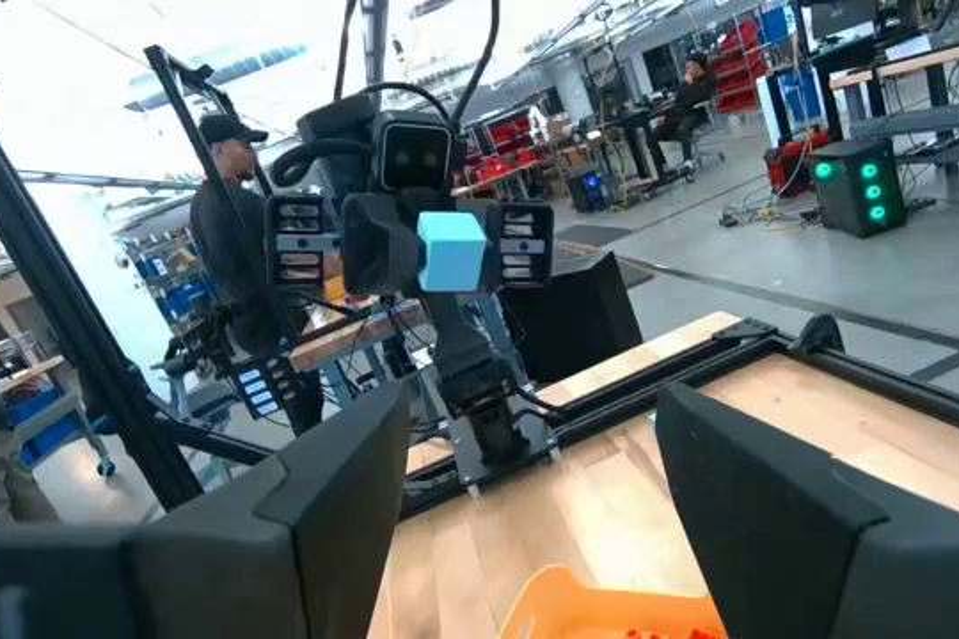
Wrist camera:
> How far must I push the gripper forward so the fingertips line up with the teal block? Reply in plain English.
Approx. 21.2 centimetres.
